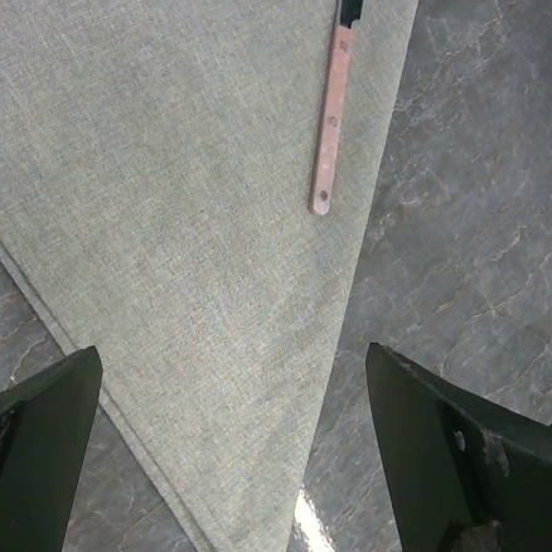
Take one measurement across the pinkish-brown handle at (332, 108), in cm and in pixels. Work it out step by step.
True span ≈ 11.7 cm
Edge pixels: (318, 214), (343, 27)
Span in the image = √((343 - 318)² + (214 - 27)²) = 189 px
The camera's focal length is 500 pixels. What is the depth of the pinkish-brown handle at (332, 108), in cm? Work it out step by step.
Distance = focal length · true span / span in the image = 500 · 11.7 / 189 = 31.0 cm
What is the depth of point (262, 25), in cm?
28.7
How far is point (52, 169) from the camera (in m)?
0.252
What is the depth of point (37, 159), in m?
0.248
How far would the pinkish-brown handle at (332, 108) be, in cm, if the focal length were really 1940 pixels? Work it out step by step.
Distance = focal length · true span / span in the image = 1940 · 11.7 / 189 = 120.1 cm
